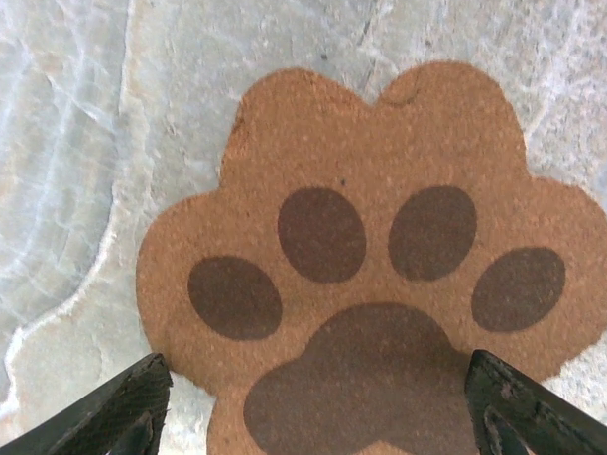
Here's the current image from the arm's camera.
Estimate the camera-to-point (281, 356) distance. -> About 4 inches
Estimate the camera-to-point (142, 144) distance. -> About 4 inches
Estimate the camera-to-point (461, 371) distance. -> About 4 inches
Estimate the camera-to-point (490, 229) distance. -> About 4 inches
